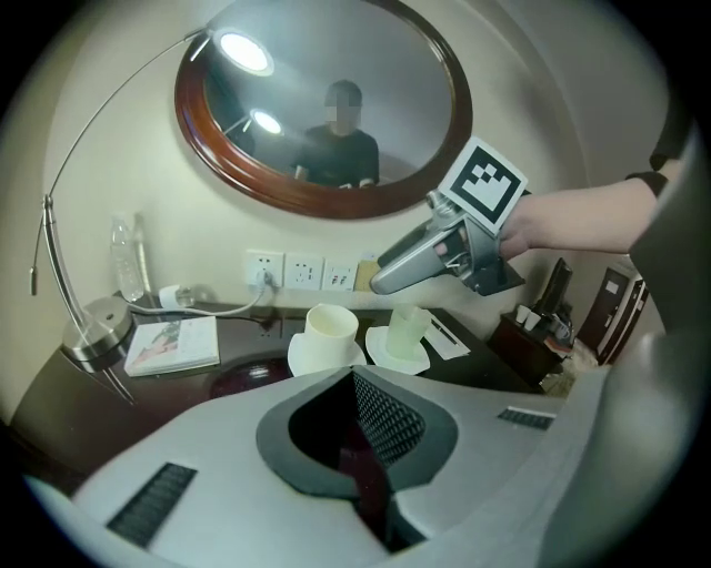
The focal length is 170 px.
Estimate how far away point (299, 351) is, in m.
0.292
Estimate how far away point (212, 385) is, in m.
0.189
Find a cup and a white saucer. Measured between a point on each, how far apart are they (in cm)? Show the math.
Cup: at (408, 326), depth ≈ 28.7 cm
White saucer: at (376, 336), depth ≈ 37.9 cm
Offset in the image plane ≈ 6.6 cm
Depth offset = 37.9 - 28.7 = 9.2 cm
Distance = sqrt(offset in the image plane^2 + depth offset^2) = sqrt(6.6^2 + 9.2^2) = 11.3 cm
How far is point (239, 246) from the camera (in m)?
0.344
